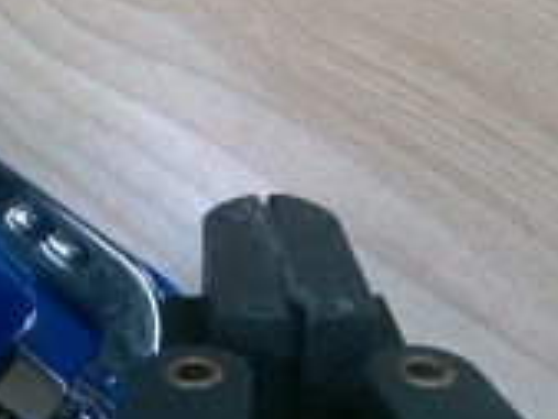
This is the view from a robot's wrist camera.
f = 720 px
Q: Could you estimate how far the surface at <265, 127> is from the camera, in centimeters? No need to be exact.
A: About 13 cm from the camera.
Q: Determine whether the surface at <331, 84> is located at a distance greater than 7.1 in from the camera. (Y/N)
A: N
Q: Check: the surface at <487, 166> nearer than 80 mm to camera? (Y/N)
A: N
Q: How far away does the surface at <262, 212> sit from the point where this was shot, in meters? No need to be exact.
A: Roughly 0.10 m.
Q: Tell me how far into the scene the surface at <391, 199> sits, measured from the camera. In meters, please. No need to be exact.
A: 0.12 m, roughly.
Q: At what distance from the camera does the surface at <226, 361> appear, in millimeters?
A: Depth: 72 mm.
